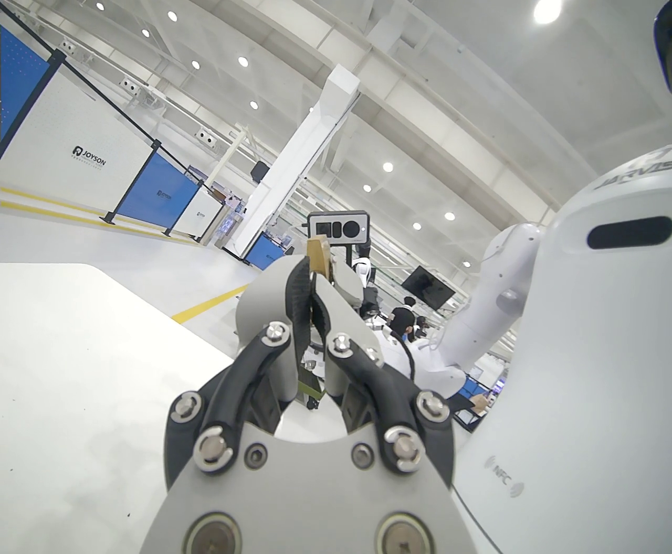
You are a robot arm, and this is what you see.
how far away is pixel column 186, row 320 from the camera in this shot
Reply in plain English.
Somewhere near 2.16 meters.

Work out whether pixel column 97, row 287 or pixel column 75, row 198 is the more distant one. Reply in plain English.
My answer is pixel column 75, row 198.

What's the distance between pixel column 186, row 320 and pixel column 97, row 287? Reply in plain English.
roughly 1.79 meters

At what distance from the camera does pixel column 202, row 317 appear? Reply in plain English.
Approximately 2.42 meters.

How much distance separates the camera from pixel column 119, row 273? Reply in plain English.
2.03 meters or so.

